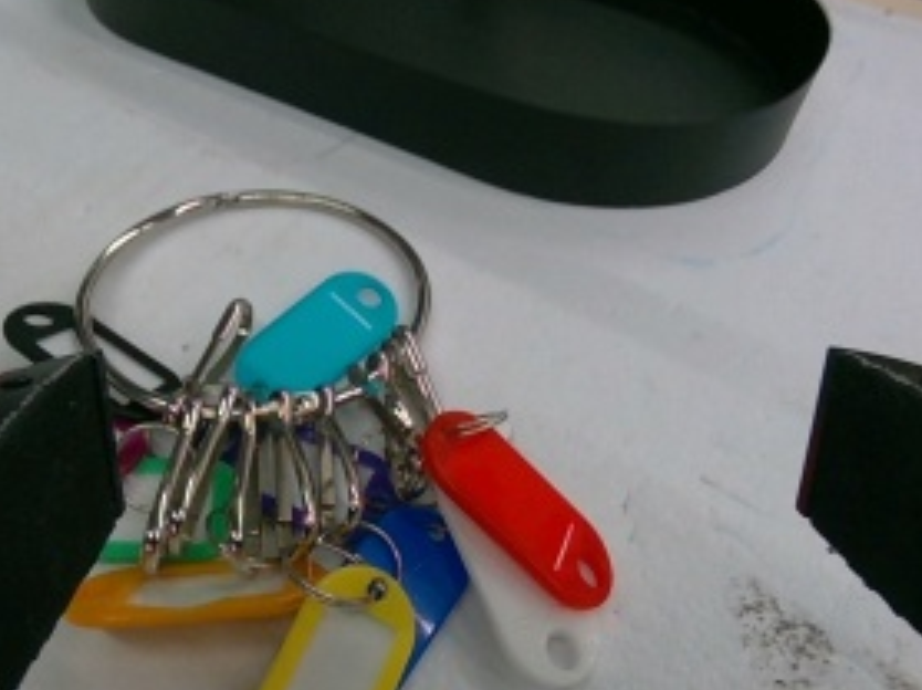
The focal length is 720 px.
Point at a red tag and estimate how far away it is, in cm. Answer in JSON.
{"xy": [482, 472], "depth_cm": 13.9}
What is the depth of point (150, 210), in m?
0.214
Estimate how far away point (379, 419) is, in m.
0.157
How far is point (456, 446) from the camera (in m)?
0.140
